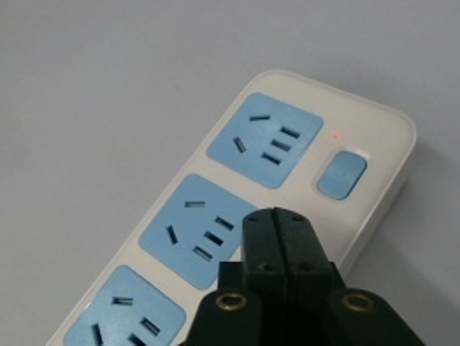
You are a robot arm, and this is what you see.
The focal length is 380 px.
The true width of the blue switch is 0.011 m.
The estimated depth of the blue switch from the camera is 0.129 m.
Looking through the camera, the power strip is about 0.136 m away.
